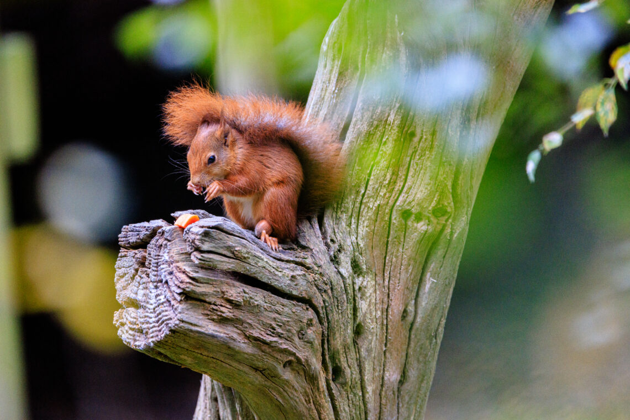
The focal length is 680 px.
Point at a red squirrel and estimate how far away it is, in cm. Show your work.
Position in the image: (255, 157)
Edge pixels: (166, 102), (329, 201)
Apparent size = sqrt((329 - 166)^2 + (201 - 102)^2) = 191 px
True size ≈ 20.0 cm
Depth = focal length * true size / apparent size = 680 * 20.0 / 191 = 71.2 cm
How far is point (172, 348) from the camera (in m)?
0.539
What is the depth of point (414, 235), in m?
0.687
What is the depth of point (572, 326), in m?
0.838
